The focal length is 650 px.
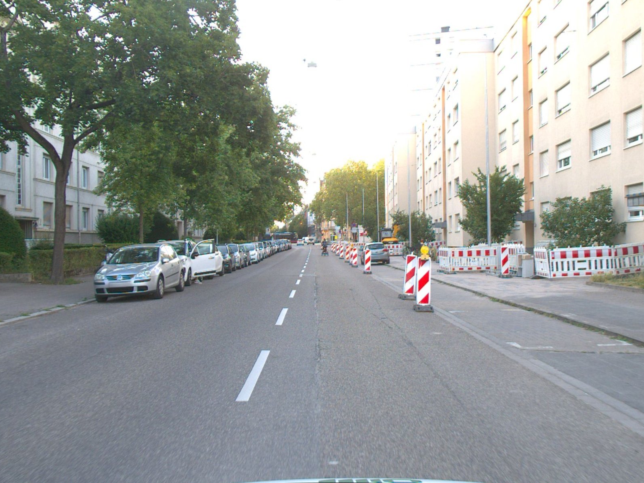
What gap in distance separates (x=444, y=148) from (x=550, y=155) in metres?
24.9

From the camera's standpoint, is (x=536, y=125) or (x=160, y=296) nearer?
(x=160, y=296)

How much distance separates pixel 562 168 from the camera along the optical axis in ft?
112

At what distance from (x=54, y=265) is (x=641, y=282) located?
21.4m

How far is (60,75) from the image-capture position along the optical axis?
18750mm

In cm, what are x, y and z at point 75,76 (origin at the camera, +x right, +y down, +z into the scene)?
(-675, -431, 1791)

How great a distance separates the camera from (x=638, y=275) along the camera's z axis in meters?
19.5

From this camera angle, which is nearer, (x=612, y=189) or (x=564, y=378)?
(x=564, y=378)

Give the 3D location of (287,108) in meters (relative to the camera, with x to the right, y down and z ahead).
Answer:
(-3.77, -13.83, 71.00)

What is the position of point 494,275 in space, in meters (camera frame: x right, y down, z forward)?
(7.10, 1.35, 26.58)

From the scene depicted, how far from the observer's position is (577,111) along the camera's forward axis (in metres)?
31.0

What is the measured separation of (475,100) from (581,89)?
19.1 metres

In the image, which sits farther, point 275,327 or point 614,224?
point 614,224

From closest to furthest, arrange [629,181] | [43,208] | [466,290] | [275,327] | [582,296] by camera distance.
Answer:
[275,327] → [582,296] → [466,290] → [629,181] → [43,208]

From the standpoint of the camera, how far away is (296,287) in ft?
72.4

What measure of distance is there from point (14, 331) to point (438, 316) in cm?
825

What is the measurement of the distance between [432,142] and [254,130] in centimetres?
4699

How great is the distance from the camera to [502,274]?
2580 centimetres

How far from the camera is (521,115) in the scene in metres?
41.7

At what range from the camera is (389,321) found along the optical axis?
12.9 metres

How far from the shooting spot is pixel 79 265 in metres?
29.5

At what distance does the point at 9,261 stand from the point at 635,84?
82.3 feet

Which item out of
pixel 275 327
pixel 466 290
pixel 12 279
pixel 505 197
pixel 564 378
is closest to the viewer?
pixel 564 378
